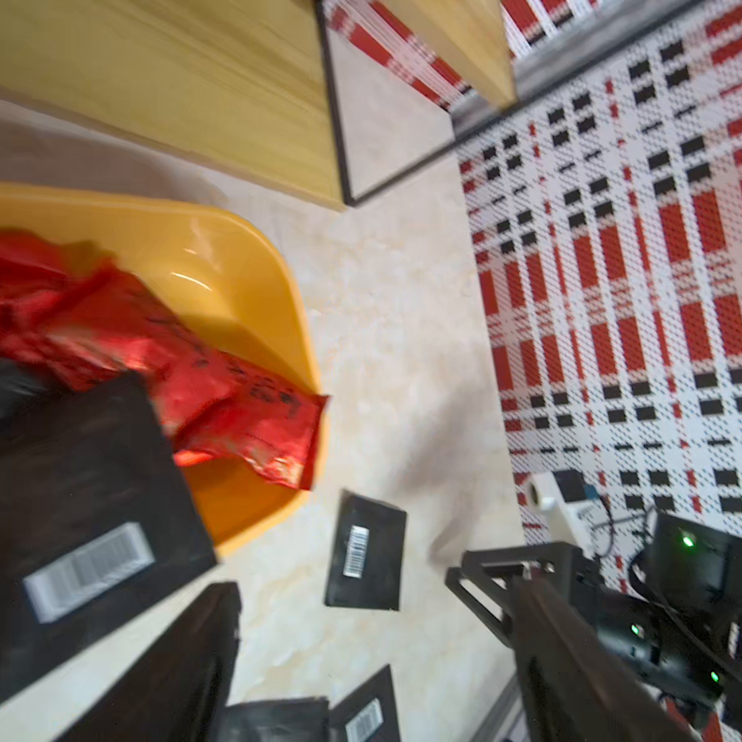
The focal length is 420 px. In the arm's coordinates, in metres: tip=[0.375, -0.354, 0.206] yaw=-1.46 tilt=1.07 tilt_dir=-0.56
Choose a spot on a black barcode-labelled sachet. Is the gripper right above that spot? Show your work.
Black barcode-labelled sachet: at (114, 554)
Going straight down, the gripper lands at: (145, 555)
Offset right in the picture ≈ -0.010 m
Offset up in the picture ≈ 0.001 m
Picture right, in the arm's axes = (cos(yaw), sin(yaw)) = (cos(-1.46), sin(-1.46)) = (0.111, -0.994)
Picture up, in the arm's axes = (-sin(yaw), cos(yaw)) = (0.994, 0.111)
Move = offset right * picture right + offset up * picture up = -0.010 * (0.111, -0.994) + 0.001 * (0.994, 0.111) = (0.000, 0.010) m
Goal = tip + move = (0.375, -0.354) + (0.000, 0.010) = (0.375, -0.344) m
Length of the move = sqrt(0.000^2 + 0.010^2) = 0.010 m
Lined up (within 0.02 m)? 0.010 < 0.02, so yes
